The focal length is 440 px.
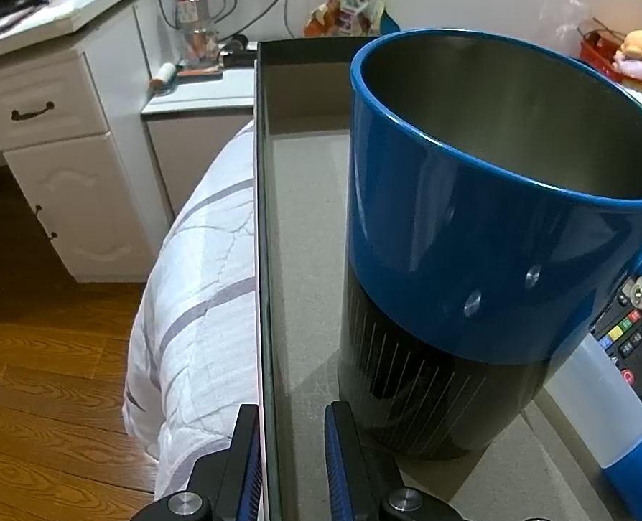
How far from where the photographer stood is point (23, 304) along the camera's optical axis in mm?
1058

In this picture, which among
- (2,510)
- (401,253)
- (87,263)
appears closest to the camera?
(401,253)

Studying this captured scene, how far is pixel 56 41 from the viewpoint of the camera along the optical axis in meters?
0.631

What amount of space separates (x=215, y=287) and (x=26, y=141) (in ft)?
2.762

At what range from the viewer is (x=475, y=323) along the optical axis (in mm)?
76

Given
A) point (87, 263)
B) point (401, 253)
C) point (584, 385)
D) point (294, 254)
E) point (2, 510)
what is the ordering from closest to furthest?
point (401, 253) → point (584, 385) → point (294, 254) → point (2, 510) → point (87, 263)

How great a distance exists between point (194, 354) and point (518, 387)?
12.0cm

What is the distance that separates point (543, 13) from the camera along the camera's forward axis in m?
0.951

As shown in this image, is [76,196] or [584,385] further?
[76,196]

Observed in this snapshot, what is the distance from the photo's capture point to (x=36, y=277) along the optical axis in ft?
3.685

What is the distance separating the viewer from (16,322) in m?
1.013

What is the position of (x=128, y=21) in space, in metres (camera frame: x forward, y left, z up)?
(0.793, 0.400, 0.528)

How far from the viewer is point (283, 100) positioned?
25.7 cm

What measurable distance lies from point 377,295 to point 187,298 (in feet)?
0.389

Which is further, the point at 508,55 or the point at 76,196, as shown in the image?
the point at 76,196

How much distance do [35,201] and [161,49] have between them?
477 mm

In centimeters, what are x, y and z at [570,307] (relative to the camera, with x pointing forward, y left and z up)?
(6.9, -4.4, -0.7)

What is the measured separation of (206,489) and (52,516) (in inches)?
36.66

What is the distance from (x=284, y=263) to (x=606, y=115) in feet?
0.463

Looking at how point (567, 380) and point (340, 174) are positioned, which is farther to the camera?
point (340, 174)

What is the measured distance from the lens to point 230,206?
224mm

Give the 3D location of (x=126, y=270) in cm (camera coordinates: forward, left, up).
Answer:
(104.7, 49.0, -2.0)

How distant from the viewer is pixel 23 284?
1.108 meters
